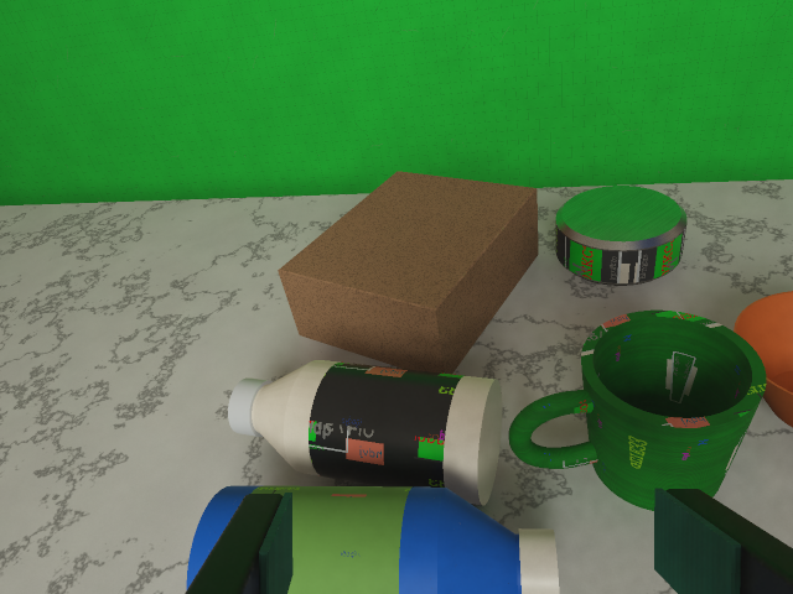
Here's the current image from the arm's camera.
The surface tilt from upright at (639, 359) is 5 deg.
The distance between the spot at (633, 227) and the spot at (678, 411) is 140 mm.
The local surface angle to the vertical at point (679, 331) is 5 deg.
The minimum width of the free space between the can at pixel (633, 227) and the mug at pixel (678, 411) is 105 mm.
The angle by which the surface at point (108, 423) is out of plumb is 90 deg.
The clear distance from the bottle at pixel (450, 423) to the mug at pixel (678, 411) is 9 mm.
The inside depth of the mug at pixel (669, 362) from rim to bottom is 62 mm.
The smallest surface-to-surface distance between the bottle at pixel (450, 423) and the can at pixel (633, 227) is 142 mm.
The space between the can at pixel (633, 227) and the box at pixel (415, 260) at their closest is 12 mm.
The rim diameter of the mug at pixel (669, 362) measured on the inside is 62 mm.
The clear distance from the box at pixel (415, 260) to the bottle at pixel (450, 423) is 32 mm.
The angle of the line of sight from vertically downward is 54 deg.
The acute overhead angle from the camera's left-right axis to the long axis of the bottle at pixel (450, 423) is 18 deg.
